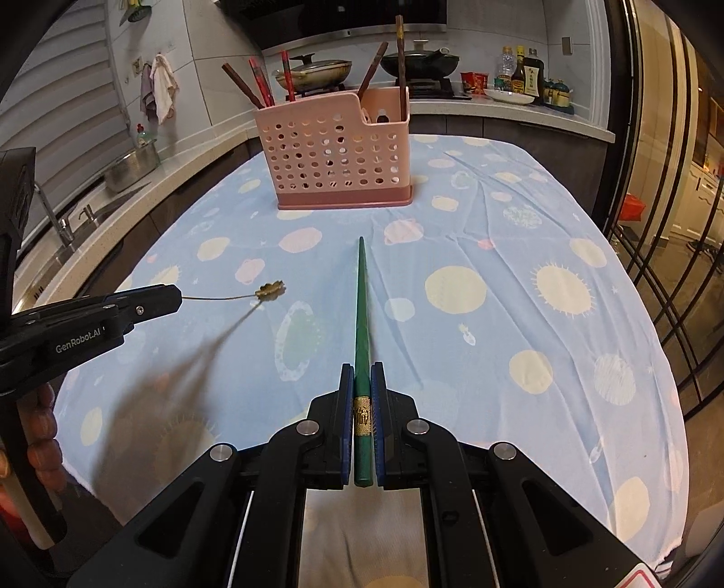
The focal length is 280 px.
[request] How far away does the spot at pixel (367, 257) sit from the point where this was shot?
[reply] 26.3 centimetres
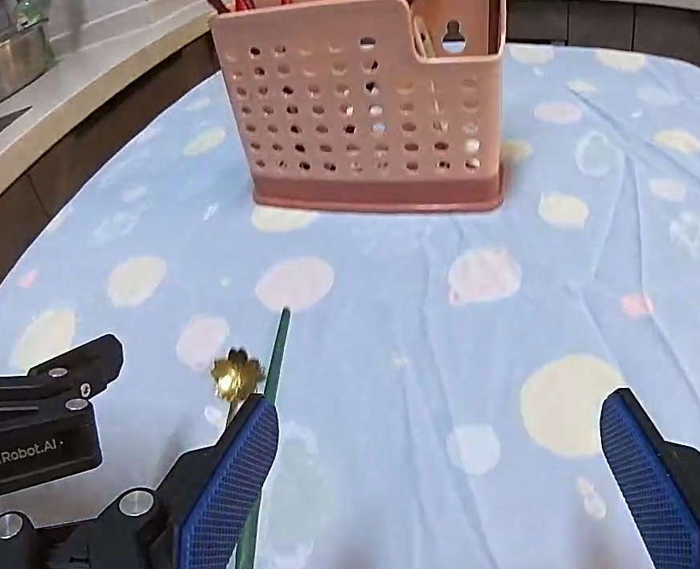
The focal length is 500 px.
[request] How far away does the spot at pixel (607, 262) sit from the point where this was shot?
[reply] 26.2 centimetres
